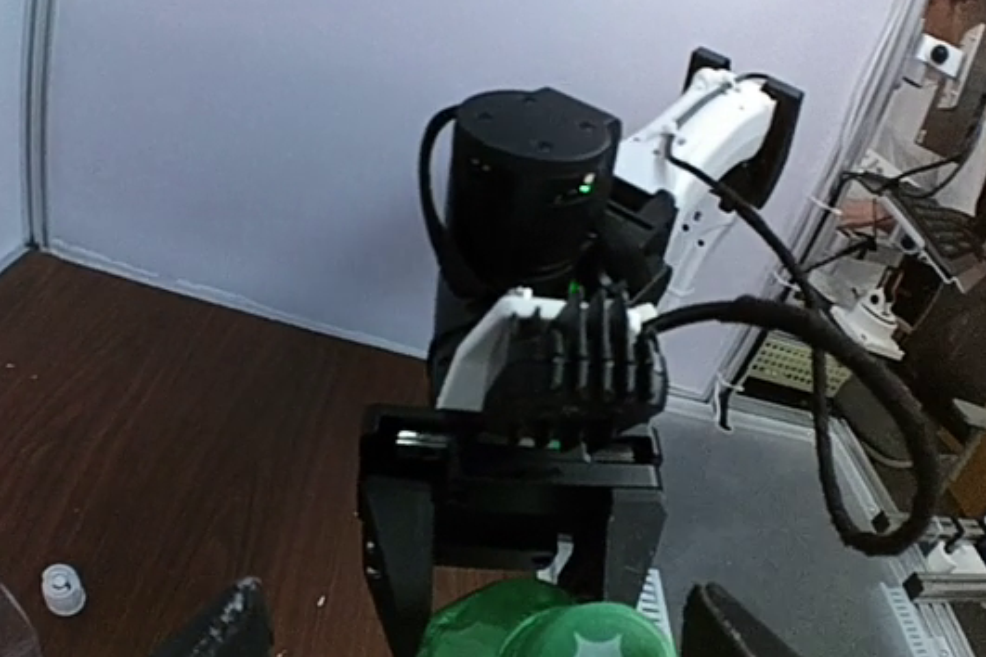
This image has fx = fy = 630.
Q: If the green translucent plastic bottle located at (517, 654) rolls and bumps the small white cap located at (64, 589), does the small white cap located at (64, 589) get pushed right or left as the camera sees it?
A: left
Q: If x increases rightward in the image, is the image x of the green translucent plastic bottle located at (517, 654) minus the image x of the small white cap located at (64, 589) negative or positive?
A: positive
